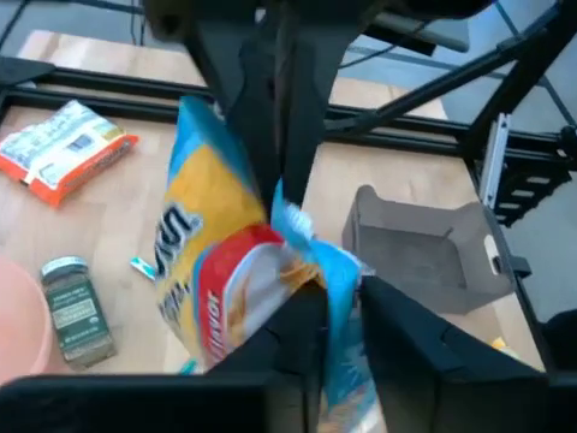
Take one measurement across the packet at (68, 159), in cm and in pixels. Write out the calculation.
Actual size ≈ 9.8 cm
Edge pixels: (41, 123), (86, 181)
Size in the image = sqrt((86 - 41)^2 + (181 - 123)^2) = 73 px
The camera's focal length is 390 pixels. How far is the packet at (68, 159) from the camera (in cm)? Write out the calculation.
Distance from the camera = focal length * actual size / size in the image = 390 * 9.8 / 73 = 52.4 cm
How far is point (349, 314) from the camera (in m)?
0.10
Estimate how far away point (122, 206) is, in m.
0.49
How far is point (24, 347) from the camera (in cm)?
37.4
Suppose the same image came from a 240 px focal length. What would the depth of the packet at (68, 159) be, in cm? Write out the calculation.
Distance from the camera = focal length * actual size / size in the image = 240 * 9.8 / 73 = 32.2 cm
